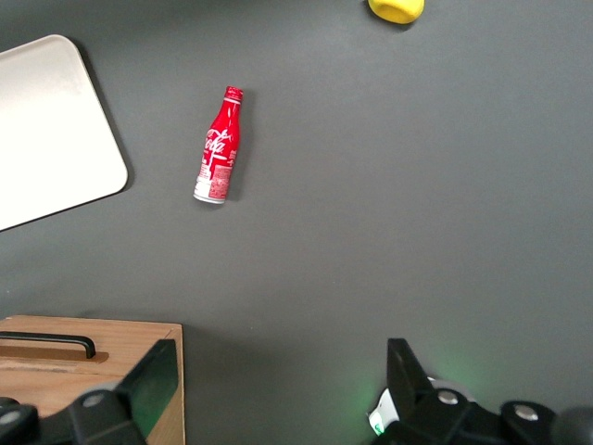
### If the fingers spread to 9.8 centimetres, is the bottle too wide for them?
no

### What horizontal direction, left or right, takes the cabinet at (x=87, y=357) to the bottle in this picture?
right

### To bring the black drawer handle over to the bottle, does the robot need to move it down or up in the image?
up

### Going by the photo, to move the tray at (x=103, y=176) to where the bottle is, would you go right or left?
right

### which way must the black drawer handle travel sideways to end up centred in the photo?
right

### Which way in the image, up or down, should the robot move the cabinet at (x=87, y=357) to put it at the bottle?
up

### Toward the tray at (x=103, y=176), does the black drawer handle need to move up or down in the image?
up

